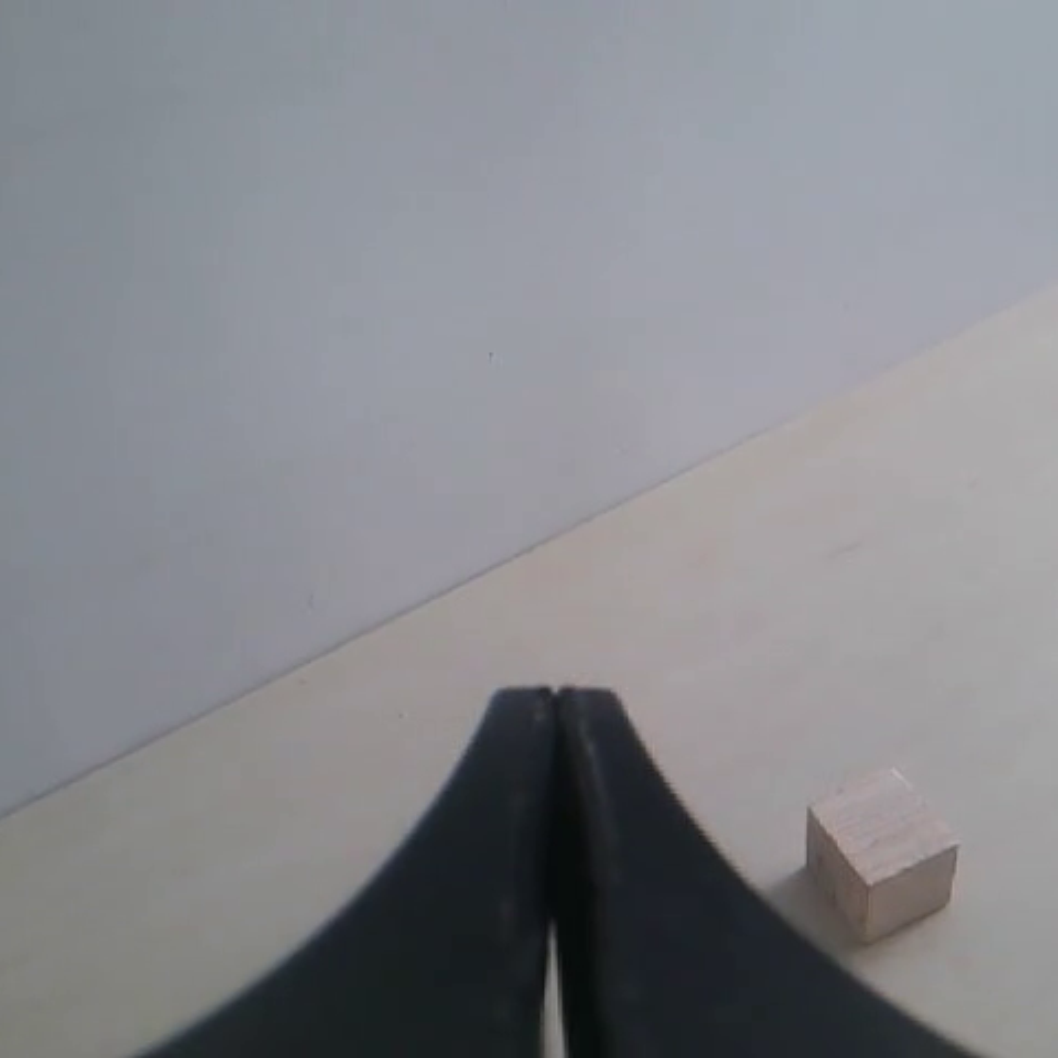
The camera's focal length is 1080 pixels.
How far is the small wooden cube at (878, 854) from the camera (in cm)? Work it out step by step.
Real size ~ 6.7 cm
Opposite edges: (822, 888), (938, 820)
Size in pixels = sqrt((938 - 822)**2 + (888 - 820)**2) = 134 px
Distance = focal length * real size / size in pixels = 1080 * 6.7 / 134 = 54.0 cm
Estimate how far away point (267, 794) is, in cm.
63.2
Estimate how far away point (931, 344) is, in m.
0.927
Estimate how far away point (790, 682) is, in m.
0.655
